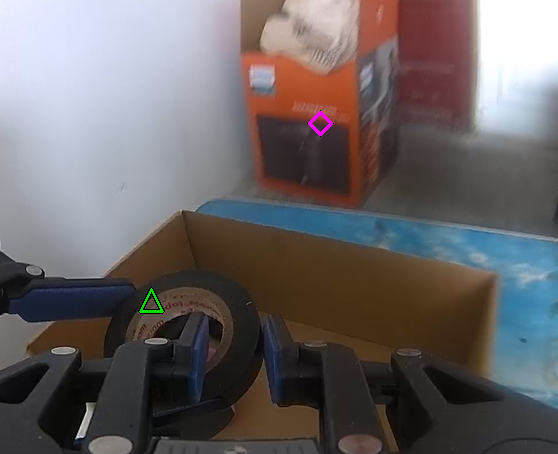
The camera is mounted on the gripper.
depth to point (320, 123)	1.323 m.
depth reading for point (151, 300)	0.163 m.
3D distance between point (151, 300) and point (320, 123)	1.228 m.
